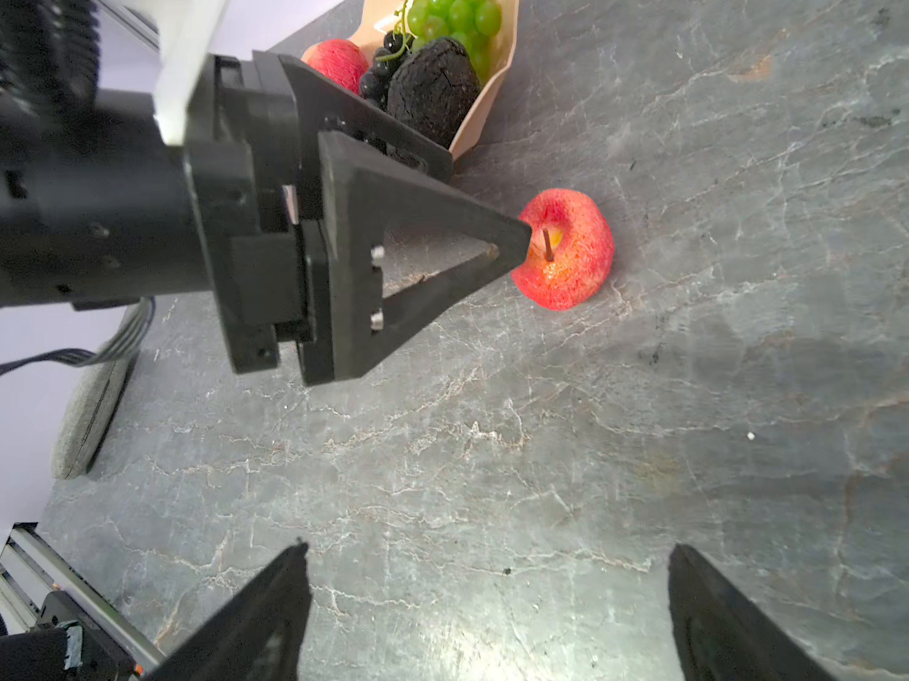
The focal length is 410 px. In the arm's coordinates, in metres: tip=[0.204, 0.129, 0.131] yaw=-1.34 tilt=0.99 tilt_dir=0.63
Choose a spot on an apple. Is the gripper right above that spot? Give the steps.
Apple: at (564, 269)
Where the gripper would land: (615, 545)
Offset right in the picture ≈ 0.003 m
Offset up in the picture ≈ 0.113 m
Picture right, in the arm's axes = (cos(yaw), sin(yaw)) = (cos(-1.34), sin(-1.34)) = (0.229, -0.973)
Picture up, in the arm's axes = (-sin(yaw), cos(yaw)) = (0.973, 0.229)
Move = offset right · picture right + offset up · picture up = 0.003 · (0.229, -0.973) + 0.113 · (0.973, 0.229) = (0.111, 0.023) m
Goal = tip + move = (0.204, 0.129) + (0.111, 0.023) = (0.315, 0.152) m
Distance to move = √(0.111² + 0.023²) = 0.113 m
Lined up (within 0.02 m)? 0.113 ≥ 0.02, so no
